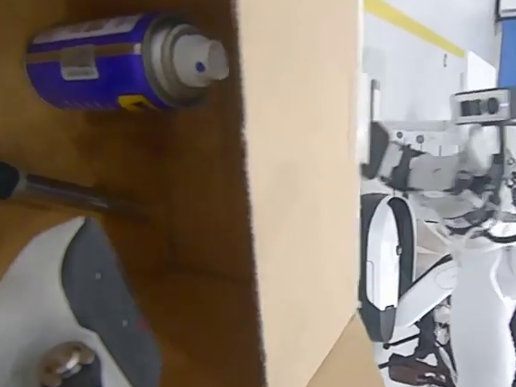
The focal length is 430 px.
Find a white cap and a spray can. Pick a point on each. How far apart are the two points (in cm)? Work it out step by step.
White cap: at (198, 58), depth ≈ 18.6 cm
Spray can: at (146, 61), depth ≈ 18.4 cm
Difference in the image plane ≈ 2.2 cm
Depth difference = 18.6 - 18.4 = 0.2 cm
Distance = sqrt(difference in the image plane^2 + depth difference^2) = sqrt(2.2^2 + 0.2^2) = 2.2 cm
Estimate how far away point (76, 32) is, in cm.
20.3
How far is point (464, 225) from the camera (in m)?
0.460
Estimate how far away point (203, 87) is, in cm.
20.1
